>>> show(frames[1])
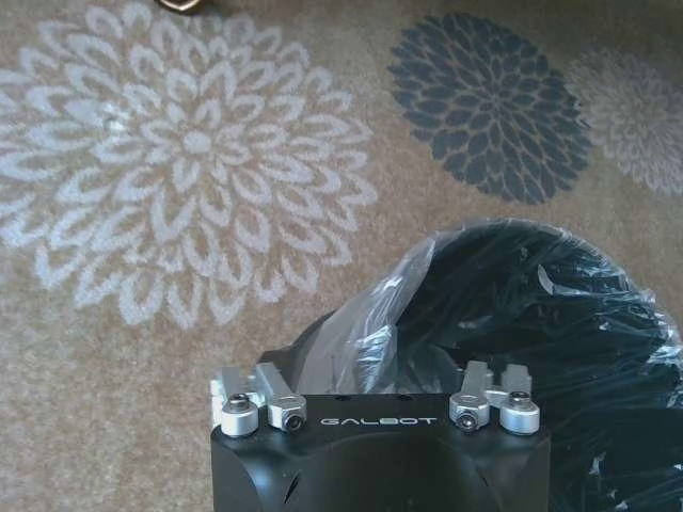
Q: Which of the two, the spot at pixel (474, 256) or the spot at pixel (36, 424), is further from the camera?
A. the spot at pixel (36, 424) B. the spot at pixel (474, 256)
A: A
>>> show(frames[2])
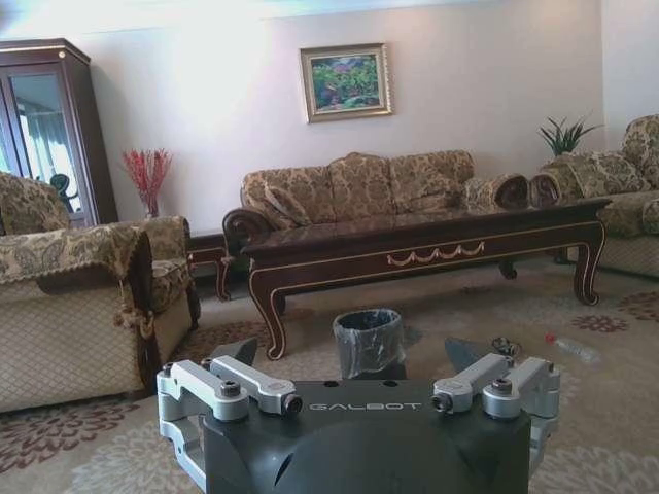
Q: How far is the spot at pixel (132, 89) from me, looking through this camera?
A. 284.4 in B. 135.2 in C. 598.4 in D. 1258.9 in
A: B
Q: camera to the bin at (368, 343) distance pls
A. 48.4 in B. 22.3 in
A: A
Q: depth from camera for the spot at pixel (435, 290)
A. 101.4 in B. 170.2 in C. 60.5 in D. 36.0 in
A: A
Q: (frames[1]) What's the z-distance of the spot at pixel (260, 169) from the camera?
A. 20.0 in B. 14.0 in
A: A
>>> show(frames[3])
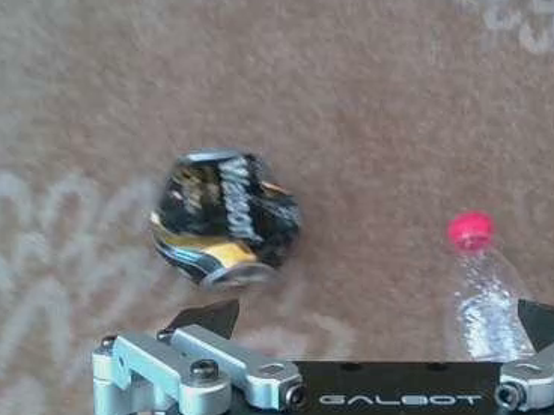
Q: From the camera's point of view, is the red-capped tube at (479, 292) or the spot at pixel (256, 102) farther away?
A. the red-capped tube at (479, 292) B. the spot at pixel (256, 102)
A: B
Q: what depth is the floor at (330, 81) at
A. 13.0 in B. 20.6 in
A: B
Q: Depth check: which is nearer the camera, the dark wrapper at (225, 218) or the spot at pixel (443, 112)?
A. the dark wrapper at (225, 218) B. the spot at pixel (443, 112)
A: A
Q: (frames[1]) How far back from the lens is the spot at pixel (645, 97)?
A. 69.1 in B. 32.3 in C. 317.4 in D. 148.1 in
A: B
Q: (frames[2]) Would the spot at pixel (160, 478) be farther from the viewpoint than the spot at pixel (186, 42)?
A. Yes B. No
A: B
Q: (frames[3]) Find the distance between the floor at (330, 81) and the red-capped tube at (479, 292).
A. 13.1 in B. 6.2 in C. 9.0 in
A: C
